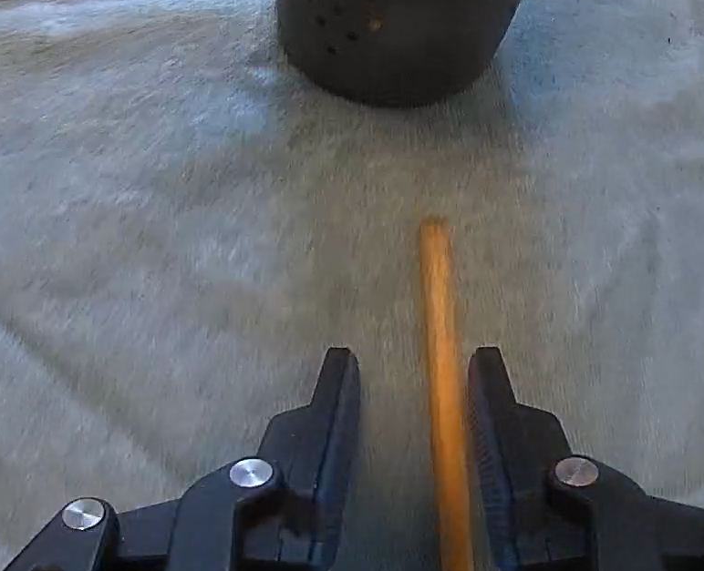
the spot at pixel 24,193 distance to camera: 14.4 centimeters.
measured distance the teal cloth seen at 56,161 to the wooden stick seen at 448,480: 14.0 centimeters.
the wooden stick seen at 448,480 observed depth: 13.0 centimeters.
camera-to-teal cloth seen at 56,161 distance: 14.8 centimeters.
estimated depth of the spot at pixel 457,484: 12.9 centimeters.
